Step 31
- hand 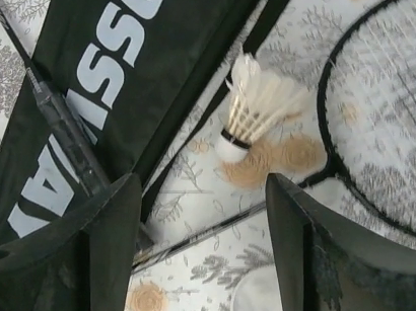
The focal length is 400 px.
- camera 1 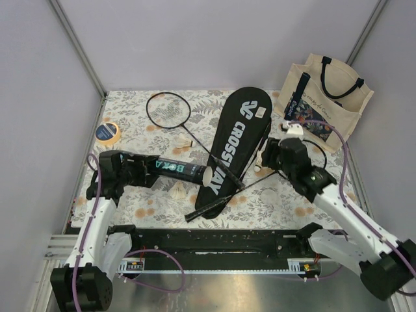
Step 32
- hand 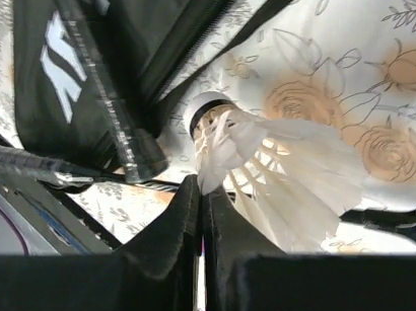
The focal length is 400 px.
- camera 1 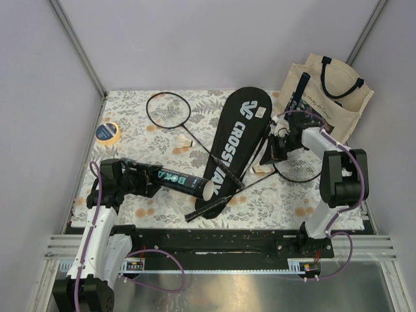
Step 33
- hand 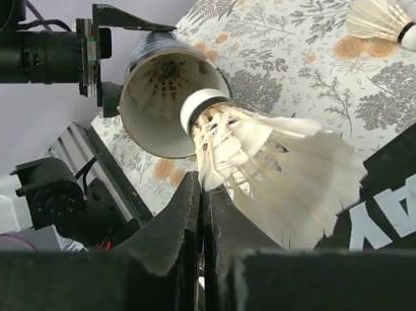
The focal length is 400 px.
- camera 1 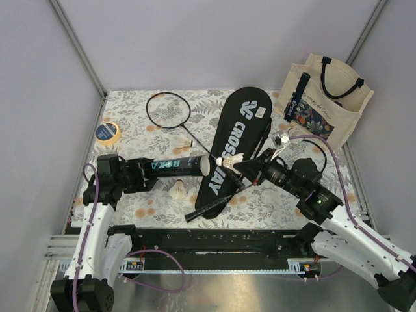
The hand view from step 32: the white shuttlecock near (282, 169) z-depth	158 millimetres
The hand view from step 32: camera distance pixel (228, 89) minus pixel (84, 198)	-193 millimetres
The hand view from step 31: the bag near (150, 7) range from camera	345 millimetres
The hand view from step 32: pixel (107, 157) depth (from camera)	302 millimetres
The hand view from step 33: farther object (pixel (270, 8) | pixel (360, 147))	Pixel (270, 8)
